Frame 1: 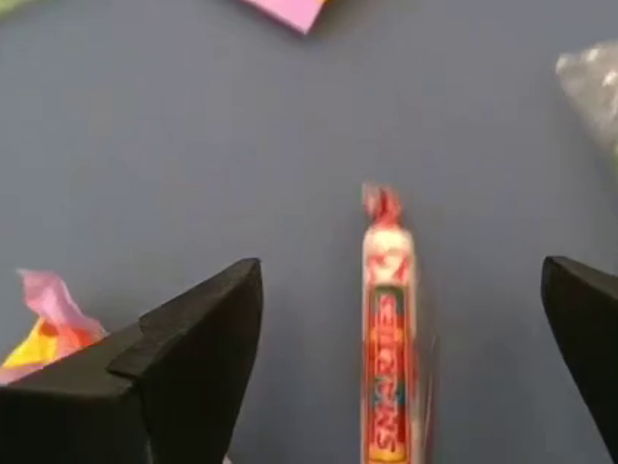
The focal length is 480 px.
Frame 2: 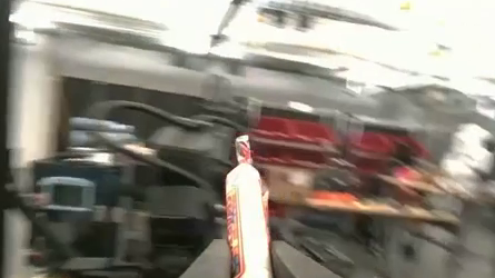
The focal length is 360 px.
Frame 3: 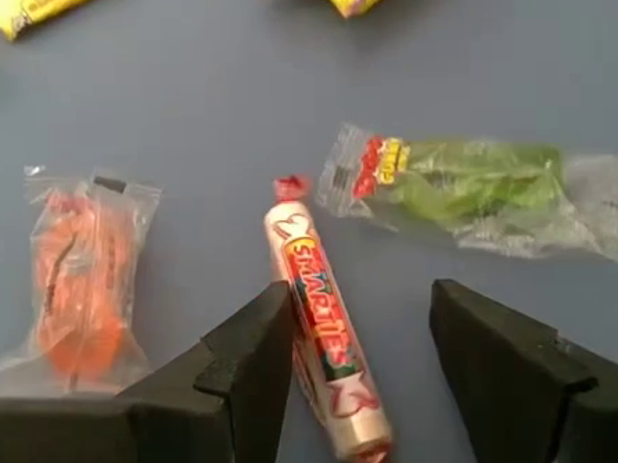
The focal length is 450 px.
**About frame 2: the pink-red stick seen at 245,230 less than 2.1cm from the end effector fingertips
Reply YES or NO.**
YES

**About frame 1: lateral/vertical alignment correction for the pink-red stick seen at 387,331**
left 0.2cm / down 1.2cm

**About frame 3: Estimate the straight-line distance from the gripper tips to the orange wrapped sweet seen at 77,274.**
7.1cm

